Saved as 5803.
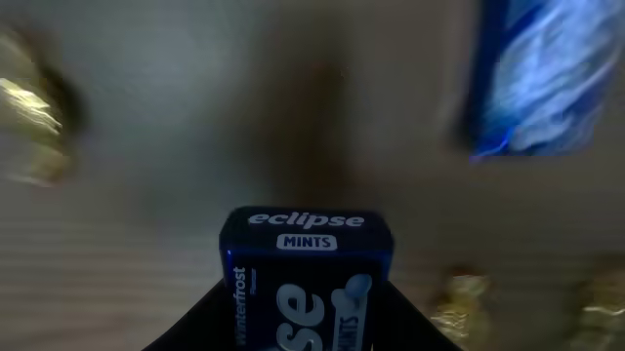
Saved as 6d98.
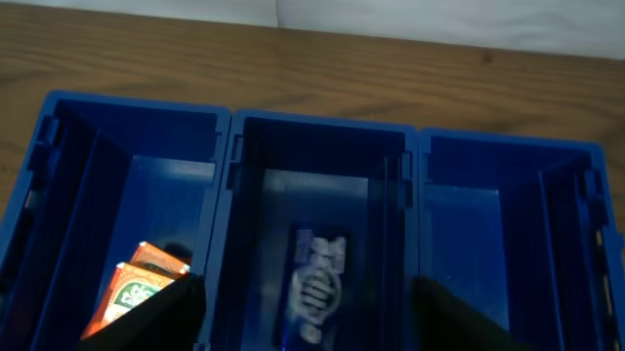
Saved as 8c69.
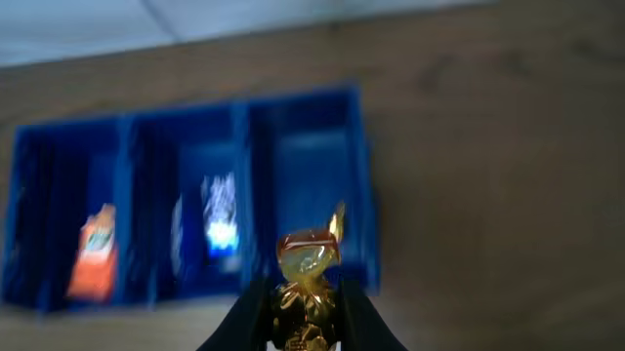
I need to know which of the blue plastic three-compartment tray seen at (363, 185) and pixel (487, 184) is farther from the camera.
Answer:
pixel (487, 184)
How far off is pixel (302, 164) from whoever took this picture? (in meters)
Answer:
~0.326 m
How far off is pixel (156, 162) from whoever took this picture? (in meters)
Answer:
~0.285 m
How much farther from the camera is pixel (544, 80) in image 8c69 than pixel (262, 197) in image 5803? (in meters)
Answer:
0.199 m
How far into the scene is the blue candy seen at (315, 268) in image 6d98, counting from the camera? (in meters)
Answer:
~0.204 m
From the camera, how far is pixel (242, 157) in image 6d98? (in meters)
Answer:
~0.161 m
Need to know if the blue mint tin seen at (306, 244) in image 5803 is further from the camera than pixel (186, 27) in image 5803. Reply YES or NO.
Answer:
NO
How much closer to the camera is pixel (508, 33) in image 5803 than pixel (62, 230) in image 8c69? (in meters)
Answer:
0.165 m
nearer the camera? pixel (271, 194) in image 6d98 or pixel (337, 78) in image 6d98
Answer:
pixel (271, 194) in image 6d98
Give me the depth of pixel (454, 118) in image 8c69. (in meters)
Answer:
~0.331 m
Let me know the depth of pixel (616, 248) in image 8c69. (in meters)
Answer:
~0.294 m
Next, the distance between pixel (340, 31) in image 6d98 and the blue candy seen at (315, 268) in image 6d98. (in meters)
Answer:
~0.208 m
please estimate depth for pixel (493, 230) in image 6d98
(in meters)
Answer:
~0.235 m
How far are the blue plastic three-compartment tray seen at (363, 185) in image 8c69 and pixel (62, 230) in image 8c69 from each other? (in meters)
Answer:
~0.269 m
